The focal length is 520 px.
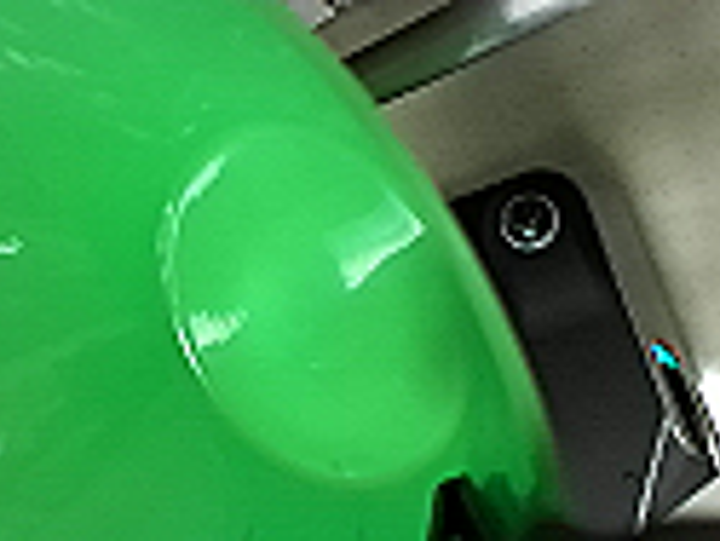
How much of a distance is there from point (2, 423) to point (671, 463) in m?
0.454

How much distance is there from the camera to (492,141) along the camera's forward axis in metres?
0.803

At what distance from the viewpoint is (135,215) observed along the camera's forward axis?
0.620ft

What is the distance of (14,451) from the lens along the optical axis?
18.5 cm

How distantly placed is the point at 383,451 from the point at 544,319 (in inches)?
13.65

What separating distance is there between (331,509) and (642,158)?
0.688m

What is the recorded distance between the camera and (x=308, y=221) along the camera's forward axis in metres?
0.172

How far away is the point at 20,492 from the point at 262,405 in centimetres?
8.4

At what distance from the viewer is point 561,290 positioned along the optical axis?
1.542 feet

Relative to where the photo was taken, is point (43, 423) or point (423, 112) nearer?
point (43, 423)

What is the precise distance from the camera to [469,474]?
0.436 feet

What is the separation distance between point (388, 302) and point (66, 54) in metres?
0.116

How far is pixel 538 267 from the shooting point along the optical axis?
1.583 feet

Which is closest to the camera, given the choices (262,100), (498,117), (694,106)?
(262,100)

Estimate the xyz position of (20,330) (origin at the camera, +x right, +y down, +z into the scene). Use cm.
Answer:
(-11.5, 2.1, 18.5)

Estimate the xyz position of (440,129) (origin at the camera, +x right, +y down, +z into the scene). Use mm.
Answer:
(134, -234, 852)

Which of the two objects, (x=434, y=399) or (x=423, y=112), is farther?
(x=423, y=112)

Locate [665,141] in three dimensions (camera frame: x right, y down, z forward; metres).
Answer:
(0.412, -0.176, 0.675)

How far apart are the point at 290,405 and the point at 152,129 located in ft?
0.338

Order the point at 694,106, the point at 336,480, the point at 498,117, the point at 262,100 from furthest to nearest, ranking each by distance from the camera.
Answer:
1. the point at 498,117
2. the point at 694,106
3. the point at 336,480
4. the point at 262,100

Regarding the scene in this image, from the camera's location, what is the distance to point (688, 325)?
2.170 feet

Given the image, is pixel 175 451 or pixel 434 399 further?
pixel 175 451

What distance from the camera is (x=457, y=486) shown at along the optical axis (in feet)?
0.378
